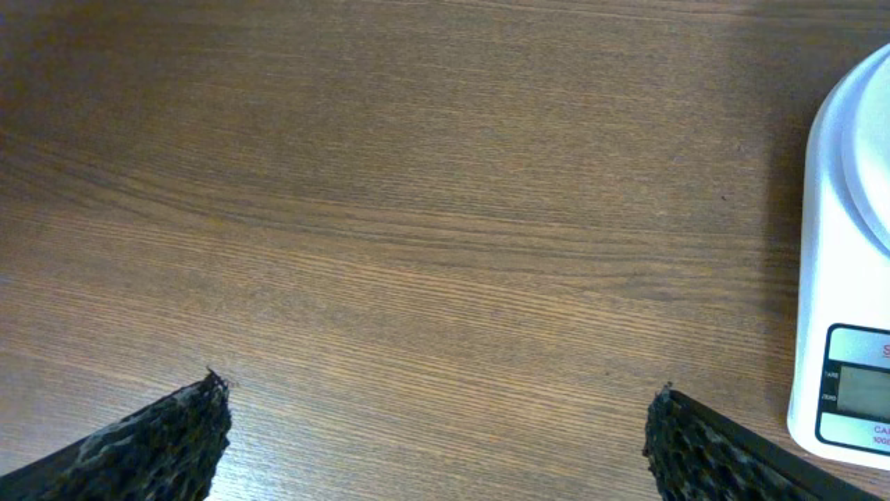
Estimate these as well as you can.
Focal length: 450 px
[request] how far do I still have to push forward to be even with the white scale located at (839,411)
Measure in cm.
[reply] 8.2 cm
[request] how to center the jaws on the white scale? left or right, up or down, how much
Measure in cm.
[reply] 18.1 cm right, 8.4 cm down
